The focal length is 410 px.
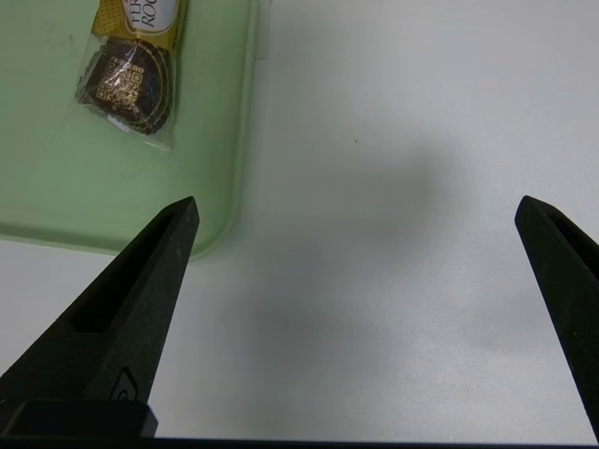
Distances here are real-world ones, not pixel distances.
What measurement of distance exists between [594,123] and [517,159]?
3.9 cm

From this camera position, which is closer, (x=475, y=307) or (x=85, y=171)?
(x=475, y=307)

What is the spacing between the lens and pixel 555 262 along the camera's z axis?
91 millimetres

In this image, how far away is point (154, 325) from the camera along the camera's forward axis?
0.286 ft

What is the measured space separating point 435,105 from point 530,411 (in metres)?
0.16

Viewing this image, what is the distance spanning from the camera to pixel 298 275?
21.7 centimetres

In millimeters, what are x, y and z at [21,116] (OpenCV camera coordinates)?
(-159, -62, 240)

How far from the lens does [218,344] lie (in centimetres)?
22.8

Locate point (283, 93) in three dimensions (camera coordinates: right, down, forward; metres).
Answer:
(-0.008, -0.069, 0.213)

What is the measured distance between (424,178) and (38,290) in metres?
0.23

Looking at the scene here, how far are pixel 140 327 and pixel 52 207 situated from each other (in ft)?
0.65

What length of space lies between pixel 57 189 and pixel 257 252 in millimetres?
122

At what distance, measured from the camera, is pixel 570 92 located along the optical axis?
18.8 cm

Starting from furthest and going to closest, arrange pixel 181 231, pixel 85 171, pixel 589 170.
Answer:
pixel 85 171 → pixel 589 170 → pixel 181 231

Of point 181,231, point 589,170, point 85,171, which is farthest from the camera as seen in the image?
point 85,171

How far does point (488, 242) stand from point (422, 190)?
4.2 centimetres

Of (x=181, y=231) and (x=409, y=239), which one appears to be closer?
(x=181, y=231)

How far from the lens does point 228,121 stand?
0.715ft

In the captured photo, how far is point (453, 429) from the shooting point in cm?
20.6

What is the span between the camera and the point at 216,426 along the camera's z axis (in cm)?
23.1

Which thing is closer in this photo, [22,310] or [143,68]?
[143,68]

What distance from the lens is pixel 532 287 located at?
195 mm

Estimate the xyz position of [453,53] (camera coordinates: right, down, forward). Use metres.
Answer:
(0.077, -0.085, 0.197)
